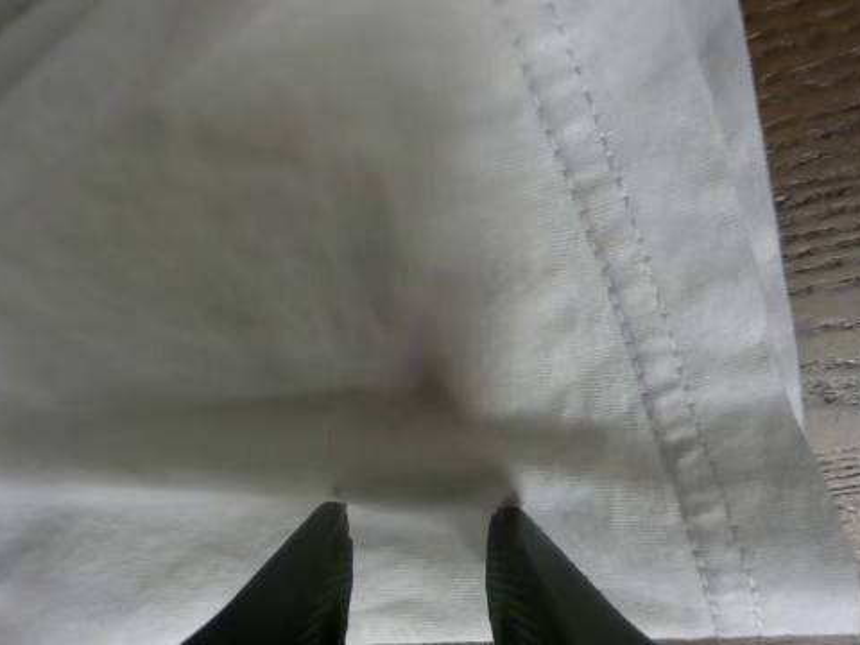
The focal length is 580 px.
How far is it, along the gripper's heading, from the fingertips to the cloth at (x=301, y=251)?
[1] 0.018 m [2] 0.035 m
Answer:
[1]
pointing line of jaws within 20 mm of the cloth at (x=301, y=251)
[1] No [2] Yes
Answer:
[1]
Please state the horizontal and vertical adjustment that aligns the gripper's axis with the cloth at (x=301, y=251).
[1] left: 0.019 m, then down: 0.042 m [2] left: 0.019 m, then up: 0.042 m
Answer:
[2]
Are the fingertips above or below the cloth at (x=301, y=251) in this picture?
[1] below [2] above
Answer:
[1]
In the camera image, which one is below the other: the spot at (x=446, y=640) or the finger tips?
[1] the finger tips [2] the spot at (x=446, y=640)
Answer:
[2]
